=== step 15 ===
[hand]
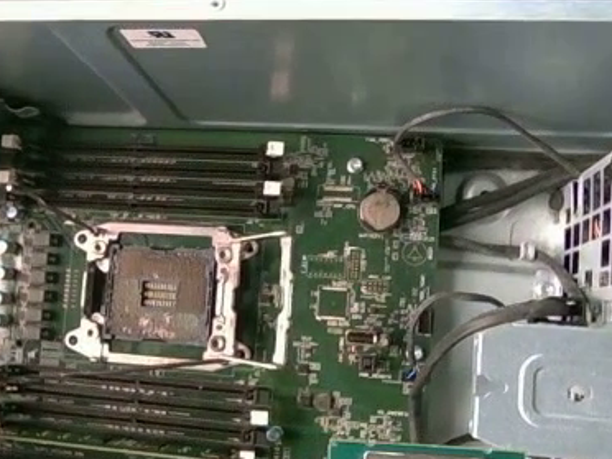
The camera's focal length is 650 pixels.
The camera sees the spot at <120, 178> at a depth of 34.7 cm.
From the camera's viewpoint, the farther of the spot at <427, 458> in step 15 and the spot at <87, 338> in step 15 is the spot at <87, 338> in step 15.
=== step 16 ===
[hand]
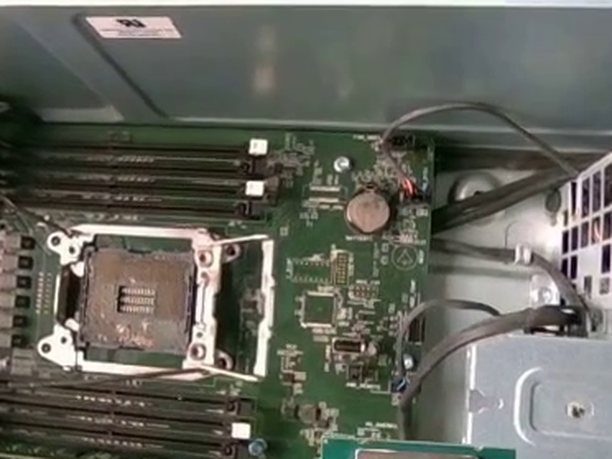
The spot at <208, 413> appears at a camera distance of 30.3 cm.
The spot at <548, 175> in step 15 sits 33.3 cm from the camera.
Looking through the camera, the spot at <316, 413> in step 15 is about 32.1 cm away.
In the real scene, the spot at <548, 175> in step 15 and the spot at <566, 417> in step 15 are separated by 13.8 cm, point to point.
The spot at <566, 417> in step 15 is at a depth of 23.6 cm.
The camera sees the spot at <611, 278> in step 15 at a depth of 26.1 cm.
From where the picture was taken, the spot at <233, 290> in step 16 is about 31.4 cm away.
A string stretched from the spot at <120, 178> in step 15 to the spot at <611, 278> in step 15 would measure 23.9 cm.
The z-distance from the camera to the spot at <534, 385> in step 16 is 22.3 cm.
